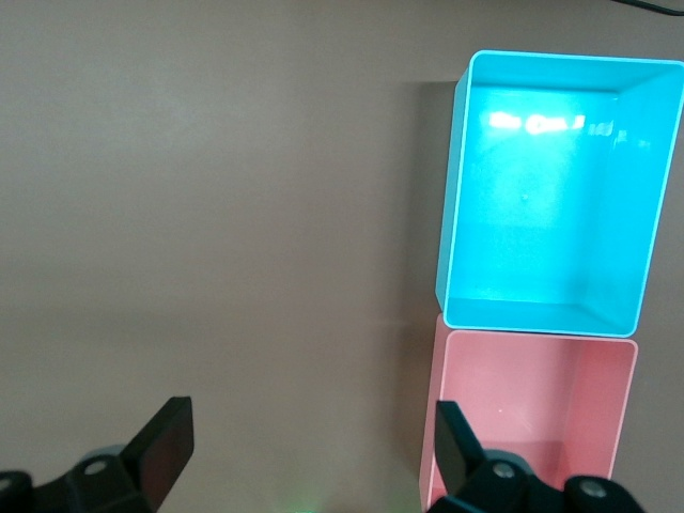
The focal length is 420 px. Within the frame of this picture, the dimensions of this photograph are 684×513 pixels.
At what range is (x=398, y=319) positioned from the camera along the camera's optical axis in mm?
611

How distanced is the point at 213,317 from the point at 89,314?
7.41 inches

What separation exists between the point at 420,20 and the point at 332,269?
13.81 inches

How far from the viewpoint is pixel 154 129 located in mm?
563

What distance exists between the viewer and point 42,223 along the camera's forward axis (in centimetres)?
59.1

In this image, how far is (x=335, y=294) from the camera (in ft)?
1.987

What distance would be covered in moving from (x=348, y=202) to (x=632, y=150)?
0.371 meters

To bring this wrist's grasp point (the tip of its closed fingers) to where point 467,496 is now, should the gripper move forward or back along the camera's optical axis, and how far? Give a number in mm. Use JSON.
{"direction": "back", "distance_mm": 69}

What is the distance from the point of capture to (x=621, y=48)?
1.756ft

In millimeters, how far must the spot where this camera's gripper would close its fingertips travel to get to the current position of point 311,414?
515

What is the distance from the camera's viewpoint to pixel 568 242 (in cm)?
58.7

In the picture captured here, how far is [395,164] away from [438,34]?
173 mm

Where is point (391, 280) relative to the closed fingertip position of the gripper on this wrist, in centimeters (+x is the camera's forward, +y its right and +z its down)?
(43.6, 7.9, -2.7)

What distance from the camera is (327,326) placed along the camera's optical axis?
61.5 centimetres

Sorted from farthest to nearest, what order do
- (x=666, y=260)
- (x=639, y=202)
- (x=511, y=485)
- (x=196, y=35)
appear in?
(x=666, y=260), (x=196, y=35), (x=639, y=202), (x=511, y=485)

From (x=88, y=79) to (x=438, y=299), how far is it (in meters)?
0.560

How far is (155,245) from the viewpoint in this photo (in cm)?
59.4

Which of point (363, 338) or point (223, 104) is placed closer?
point (223, 104)

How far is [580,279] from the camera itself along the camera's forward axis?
597mm

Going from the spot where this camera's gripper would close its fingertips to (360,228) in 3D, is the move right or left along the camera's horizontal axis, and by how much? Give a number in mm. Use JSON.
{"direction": "right", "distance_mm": 33}

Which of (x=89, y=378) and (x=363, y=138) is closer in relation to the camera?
(x=363, y=138)

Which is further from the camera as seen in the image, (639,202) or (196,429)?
(196,429)

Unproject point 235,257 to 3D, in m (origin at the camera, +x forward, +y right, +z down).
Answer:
(0.597, -0.157, -0.002)

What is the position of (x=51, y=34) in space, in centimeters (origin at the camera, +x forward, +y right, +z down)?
(54.1, -38.6, -29.5)

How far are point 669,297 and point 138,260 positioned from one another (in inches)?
30.54

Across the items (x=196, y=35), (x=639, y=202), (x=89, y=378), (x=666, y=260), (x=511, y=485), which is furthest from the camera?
(x=89, y=378)

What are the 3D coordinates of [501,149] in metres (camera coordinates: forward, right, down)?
(0.565, 0.215, -0.150)
